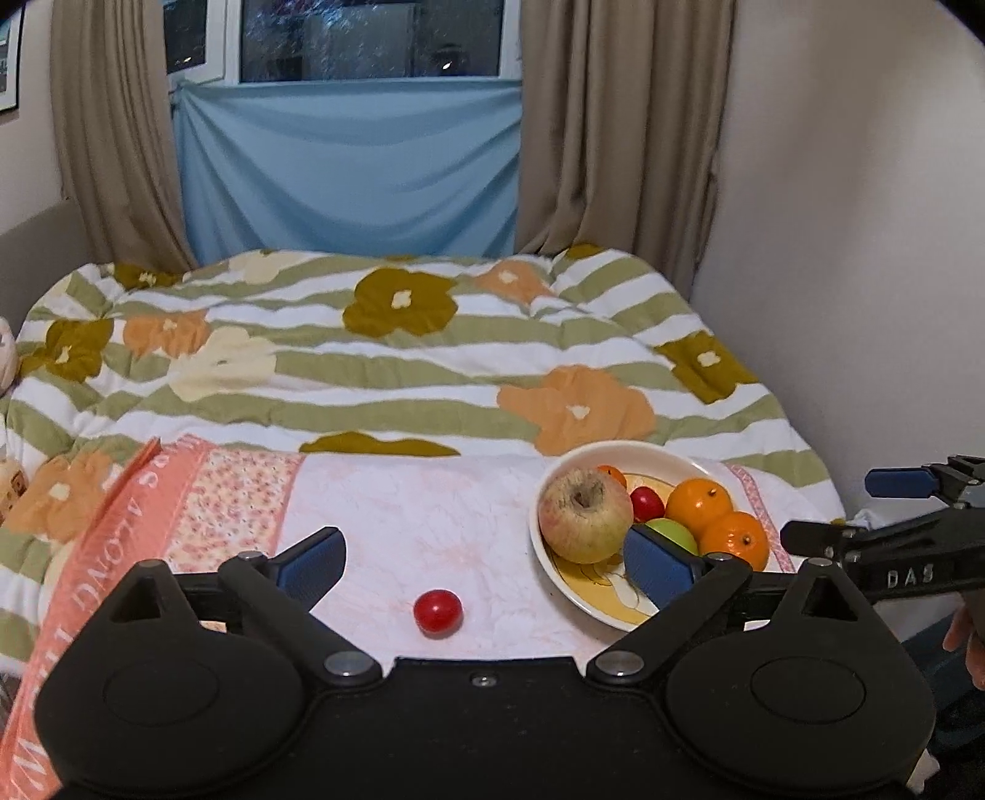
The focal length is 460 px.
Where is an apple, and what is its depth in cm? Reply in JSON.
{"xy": [583, 509], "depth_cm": 32.8}
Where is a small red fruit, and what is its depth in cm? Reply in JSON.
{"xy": [439, 615], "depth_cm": 29.9}
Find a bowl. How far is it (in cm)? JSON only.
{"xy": [600, 590], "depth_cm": 33.8}
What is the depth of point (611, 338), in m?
0.934
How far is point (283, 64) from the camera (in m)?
1.019
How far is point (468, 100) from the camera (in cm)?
118.8
